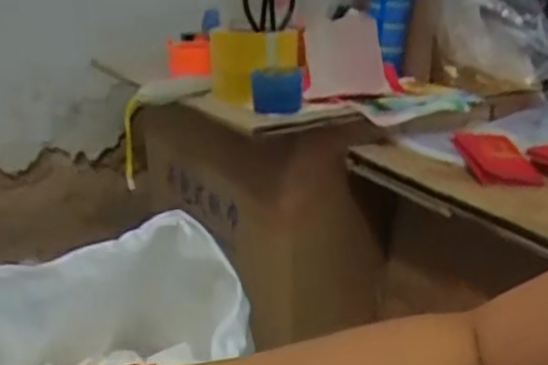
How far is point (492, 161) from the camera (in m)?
0.818
